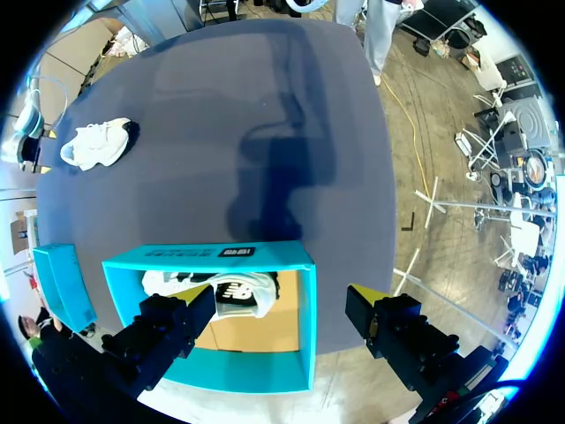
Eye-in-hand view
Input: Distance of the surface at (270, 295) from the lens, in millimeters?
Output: ~277mm
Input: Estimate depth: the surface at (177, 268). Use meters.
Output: ~0.221m
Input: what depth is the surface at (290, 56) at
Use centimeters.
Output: ~33.0cm
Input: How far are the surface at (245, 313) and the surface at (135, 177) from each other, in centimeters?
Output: ~39.0cm
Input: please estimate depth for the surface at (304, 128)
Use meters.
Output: ~0.349m
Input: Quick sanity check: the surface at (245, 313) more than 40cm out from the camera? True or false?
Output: false
